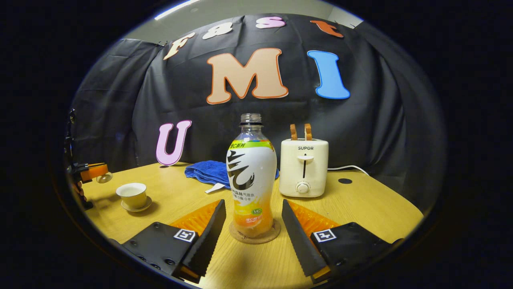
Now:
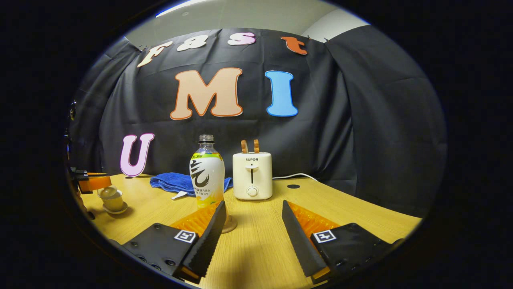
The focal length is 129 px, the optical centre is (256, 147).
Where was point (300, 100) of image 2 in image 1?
[350, 81]
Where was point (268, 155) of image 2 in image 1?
[325, 143]
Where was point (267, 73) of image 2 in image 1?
[309, 53]
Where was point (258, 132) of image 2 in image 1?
[307, 116]
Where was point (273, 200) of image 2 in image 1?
[324, 198]
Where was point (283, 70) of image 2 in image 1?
[326, 50]
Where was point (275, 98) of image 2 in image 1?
[323, 79]
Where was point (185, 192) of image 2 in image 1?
[222, 185]
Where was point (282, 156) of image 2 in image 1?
[336, 144]
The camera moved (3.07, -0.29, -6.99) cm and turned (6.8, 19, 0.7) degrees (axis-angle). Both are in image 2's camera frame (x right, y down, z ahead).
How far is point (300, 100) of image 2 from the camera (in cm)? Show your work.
In image 1: (350, 81)
Lens distortion: too large to triangulate
Depth by eye ≈ 61.4 cm
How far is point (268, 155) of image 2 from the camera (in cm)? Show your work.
In image 1: (325, 143)
Lens distortion: too large to triangulate
Depth by eye ≈ 38.8 cm
